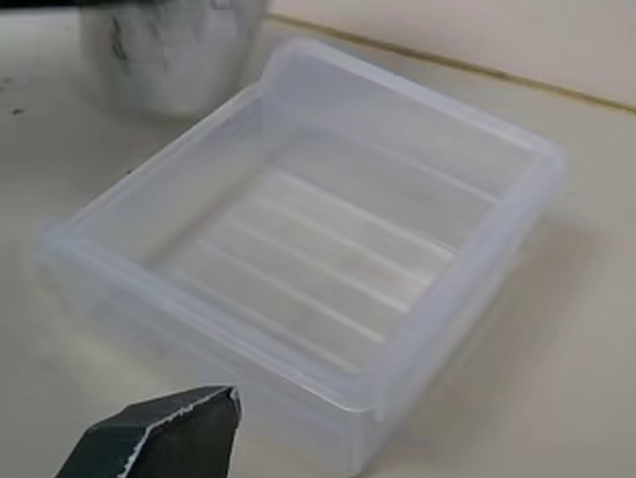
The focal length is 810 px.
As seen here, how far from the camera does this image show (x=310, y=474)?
0.624ft

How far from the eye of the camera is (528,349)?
0.720 ft

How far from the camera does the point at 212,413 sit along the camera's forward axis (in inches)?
3.75

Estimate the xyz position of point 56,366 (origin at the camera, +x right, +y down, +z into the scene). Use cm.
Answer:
(-6.6, 3.3, 21.4)

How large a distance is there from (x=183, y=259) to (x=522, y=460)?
0.111 meters

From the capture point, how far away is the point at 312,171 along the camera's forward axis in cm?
27.1

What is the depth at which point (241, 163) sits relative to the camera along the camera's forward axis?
272 millimetres

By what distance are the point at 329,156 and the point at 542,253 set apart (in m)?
0.078

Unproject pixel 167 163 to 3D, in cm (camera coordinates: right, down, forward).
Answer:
(-4.6, -2.3, 26.4)

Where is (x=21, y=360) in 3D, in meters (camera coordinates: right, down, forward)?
(-0.075, 0.031, 0.215)

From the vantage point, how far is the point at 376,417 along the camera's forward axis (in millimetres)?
195

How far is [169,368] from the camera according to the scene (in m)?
0.213

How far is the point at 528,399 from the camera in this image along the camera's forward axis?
0.206 metres

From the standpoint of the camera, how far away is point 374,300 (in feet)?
0.761

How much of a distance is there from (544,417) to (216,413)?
0.423 feet
